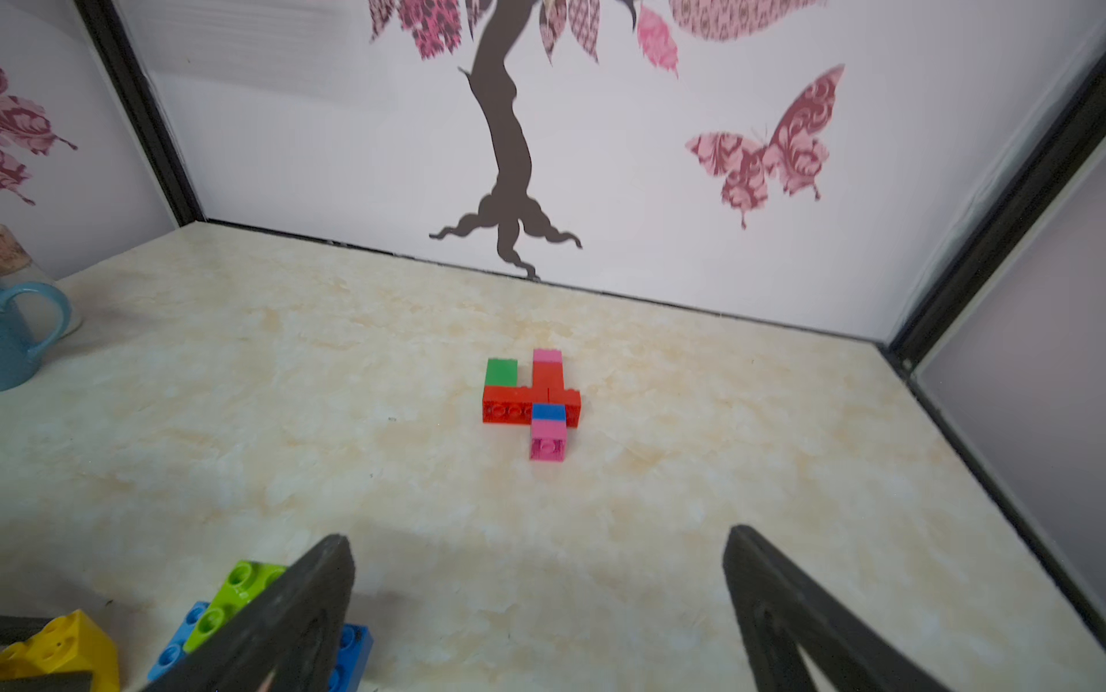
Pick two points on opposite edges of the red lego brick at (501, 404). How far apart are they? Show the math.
Actual span ≈ 4.8 cm
Opposite edges: (482, 404), (531, 406)
Span in pixels = √((531 − 482)² + (406 − 404)²) = 49 px
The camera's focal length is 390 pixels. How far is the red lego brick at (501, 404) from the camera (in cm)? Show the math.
Depth = focal length × actual span / span in pixels = 390 × 4.8 / 49 = 38.2 cm
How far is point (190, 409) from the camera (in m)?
0.377
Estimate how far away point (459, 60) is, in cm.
51.0
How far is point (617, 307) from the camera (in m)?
0.566
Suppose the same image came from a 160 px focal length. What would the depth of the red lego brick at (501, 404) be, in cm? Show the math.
Depth = focal length × actual span / span in pixels = 160 × 4.8 / 49 = 15.7 cm
